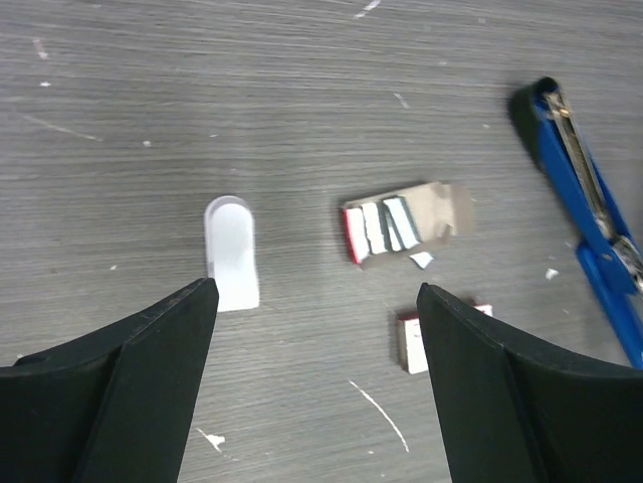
Q1. Estimate the depth separation of the point at [581, 18] relative to the point at [145, 181].
[A] 30.3 centimeters
[B] 63.6 centimeters
[C] 6.9 centimeters
[D] 14.4 centimeters
A1. [C]

Q2. If you stretched a string from the point at [72, 50] straight to the point at [279, 335], how long would it be?
[A] 19.8 centimeters
[B] 31.1 centimeters
[C] 49.0 centimeters
[D] 77.2 centimeters
A2. [A]

Q3. Give me the direct distance from the point at [120, 446] to the point at [566, 344].
[A] 73.2 centimeters
[B] 35.2 centimeters
[C] 17.0 centimeters
[D] 152.0 centimeters
A3. [B]

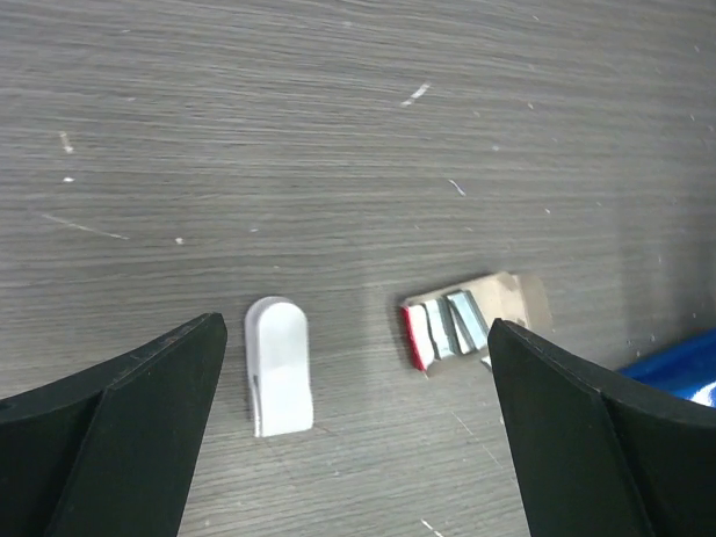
Q4. Estimate the depth separation of the point at [527, 46] relative to the point at [646, 496].
[A] 23.4 centimeters
[B] 48.8 centimeters
A4. [A]

Q5. If you stretched a string from the point at [527, 46] straight to the point at [156, 374], how long would it be?
[A] 30.7 centimeters
[B] 76.7 centimeters
[C] 48.5 centimeters
[D] 19.4 centimeters
A5. [A]

Q6. Give me the direct distance from the point at [60, 135] to the point at [454, 62].
[A] 37.5 centimeters
[B] 22.0 centimeters
[C] 13.0 centimeters
[D] 7.6 centimeters
A6. [B]

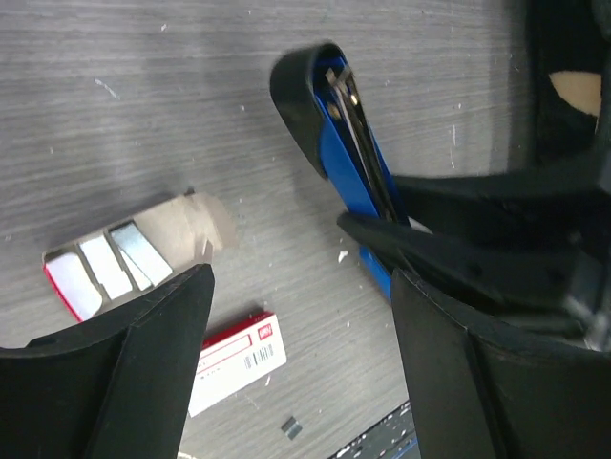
Q7. Estimate the depth separation of the point at [468, 76] relative to the point at [219, 346].
[A] 10.1 centimeters
[B] 4.9 centimeters
[C] 21.2 centimeters
[D] 44.2 centimeters
A7. [A]

Q8. If you stretched a string from the point at [573, 271] straight to the point at [505, 416], how long would it be?
[A] 4.3 centimeters
[B] 9.3 centimeters
A8. [B]

Q9. Give me the direct distance from the point at [60, 121] to the point at [20, 176].
[A] 5.7 centimeters
[B] 2.9 centimeters
A9. [B]

